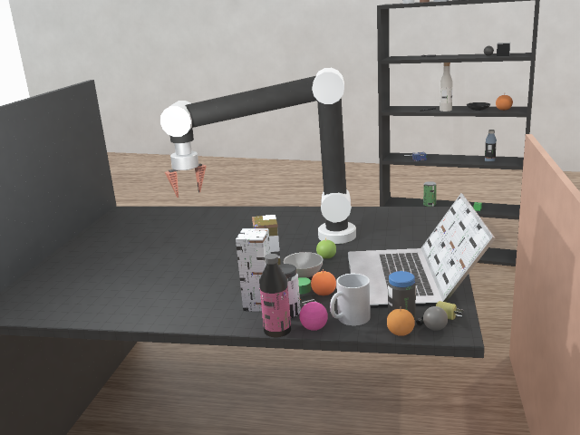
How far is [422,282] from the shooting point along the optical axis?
157.2 centimetres

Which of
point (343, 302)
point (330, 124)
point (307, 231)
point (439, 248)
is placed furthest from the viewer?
point (307, 231)

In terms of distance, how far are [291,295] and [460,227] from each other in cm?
50.6

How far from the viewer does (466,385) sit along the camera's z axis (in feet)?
7.072

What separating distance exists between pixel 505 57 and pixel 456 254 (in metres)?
1.525

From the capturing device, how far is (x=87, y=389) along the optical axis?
7.164ft

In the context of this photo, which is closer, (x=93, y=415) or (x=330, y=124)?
(x=330, y=124)

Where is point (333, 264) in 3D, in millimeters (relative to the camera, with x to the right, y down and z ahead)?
(129, 137, 1743)

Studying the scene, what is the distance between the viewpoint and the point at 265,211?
2209mm

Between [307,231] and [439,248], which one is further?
[307,231]

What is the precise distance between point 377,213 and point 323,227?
0.923 feet

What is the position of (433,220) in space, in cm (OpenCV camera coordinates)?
(48.6, 1.1, 201.3)

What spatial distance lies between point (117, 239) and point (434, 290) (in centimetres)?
109.8

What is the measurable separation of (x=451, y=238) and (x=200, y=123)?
2.666ft

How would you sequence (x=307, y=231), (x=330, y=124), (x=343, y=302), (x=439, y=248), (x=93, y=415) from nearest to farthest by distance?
(x=343, y=302) → (x=439, y=248) → (x=330, y=124) → (x=307, y=231) → (x=93, y=415)

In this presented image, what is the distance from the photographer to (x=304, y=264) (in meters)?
1.723

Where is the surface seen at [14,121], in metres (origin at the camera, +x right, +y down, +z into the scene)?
(-0.822, -0.286, 1.776)

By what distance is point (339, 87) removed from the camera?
1.712 m

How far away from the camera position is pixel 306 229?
2012 millimetres

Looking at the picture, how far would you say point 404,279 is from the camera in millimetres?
1379

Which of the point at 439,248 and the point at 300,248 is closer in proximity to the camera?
the point at 439,248

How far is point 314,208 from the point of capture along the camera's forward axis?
2.201 metres

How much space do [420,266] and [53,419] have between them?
1.304 m
